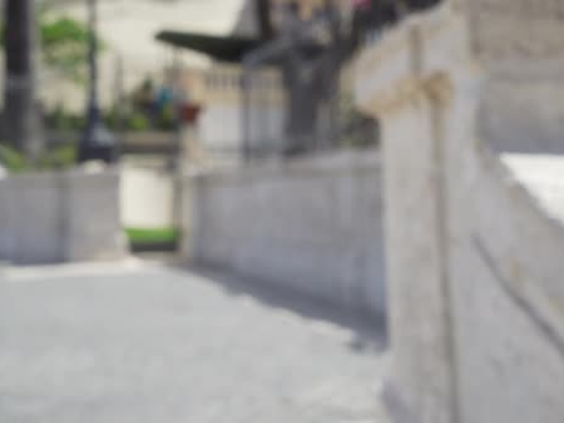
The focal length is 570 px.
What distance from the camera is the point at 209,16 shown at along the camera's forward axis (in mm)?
33298

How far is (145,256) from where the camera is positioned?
11197 millimetres

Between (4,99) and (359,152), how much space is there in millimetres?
10530

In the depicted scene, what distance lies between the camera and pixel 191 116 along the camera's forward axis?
11.1m

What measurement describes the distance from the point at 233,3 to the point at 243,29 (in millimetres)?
2597

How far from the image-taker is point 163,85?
1479 centimetres

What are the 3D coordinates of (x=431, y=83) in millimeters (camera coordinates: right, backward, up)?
(502, -1898, 432)

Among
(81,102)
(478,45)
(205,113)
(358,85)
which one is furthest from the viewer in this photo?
(81,102)

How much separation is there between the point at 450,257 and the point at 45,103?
23.4 m

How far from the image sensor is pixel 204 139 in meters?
12.5

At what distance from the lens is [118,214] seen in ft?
32.5

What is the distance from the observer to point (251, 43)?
1157cm

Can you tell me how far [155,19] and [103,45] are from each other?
23.5ft

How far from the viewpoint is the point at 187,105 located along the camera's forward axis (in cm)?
1114

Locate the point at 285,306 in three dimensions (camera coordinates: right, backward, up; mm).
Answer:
(31, -5723, -958)

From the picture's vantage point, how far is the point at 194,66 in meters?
21.7

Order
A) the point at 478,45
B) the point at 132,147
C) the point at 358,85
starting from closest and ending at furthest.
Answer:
the point at 478,45
the point at 358,85
the point at 132,147

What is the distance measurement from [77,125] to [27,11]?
7167 mm

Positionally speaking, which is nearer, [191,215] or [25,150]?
[191,215]

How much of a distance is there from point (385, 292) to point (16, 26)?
38.1ft

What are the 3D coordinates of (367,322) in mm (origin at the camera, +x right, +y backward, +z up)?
(749, -4917, -965)

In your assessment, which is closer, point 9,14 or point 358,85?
point 358,85
